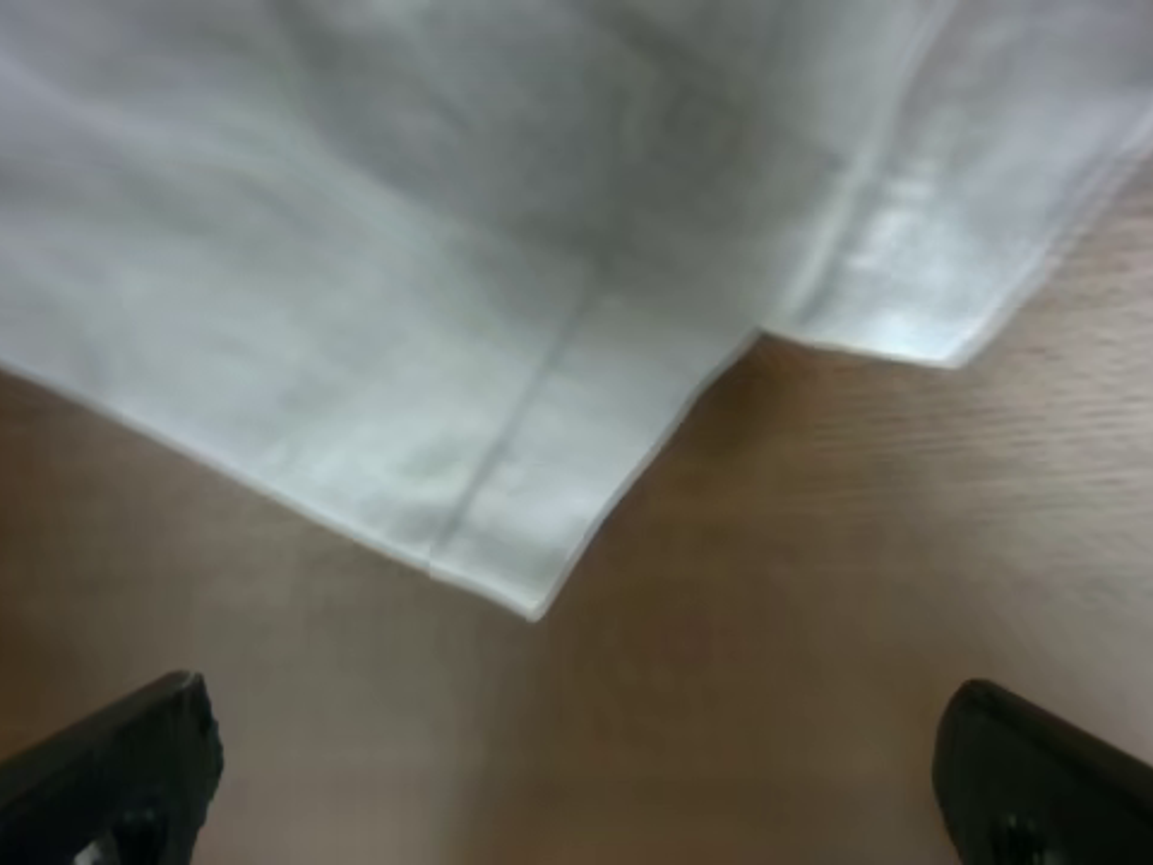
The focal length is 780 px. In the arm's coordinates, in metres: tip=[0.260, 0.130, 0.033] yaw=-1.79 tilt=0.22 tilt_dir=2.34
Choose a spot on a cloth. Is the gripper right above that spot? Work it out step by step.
Cloth: pixel (387, 239)
Going straight down, the gripper lands at: (606, 505)
Error right in the image ≈ -0.030 m
Error up in the image ≈ 0.043 m
Image right, in the arm's axes = (cos(yaw), sin(yaw)) = (cos(-1.79), sin(-1.79)) = (-0.217, -0.976)
Image up, in the arm's axes = (-sin(yaw), cos(yaw)) = (0.976, -0.217)
Move = error right × image right + error up × image up = -0.030 × (-0.217, -0.976) + 0.043 × (0.976, -0.217) = (0.048, 0.020) m
Target = tip + move = (0.260, 0.130) + (0.048, 0.020) = (0.308, 0.150) m
Length of the move = √(0.048² + 0.020²) = 0.052 m
Lined up (within 0.02 m)? 0.052 ≥ 0.02, so no
